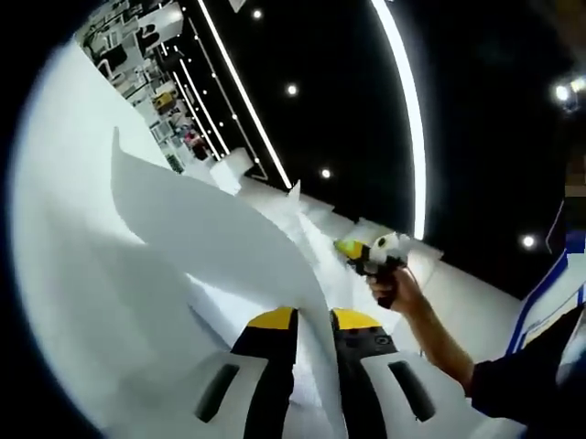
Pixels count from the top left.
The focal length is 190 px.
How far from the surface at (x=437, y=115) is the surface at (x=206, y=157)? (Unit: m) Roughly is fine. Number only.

6.6

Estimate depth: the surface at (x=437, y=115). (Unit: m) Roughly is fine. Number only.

1.6

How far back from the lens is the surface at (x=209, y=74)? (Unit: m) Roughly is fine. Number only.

3.9

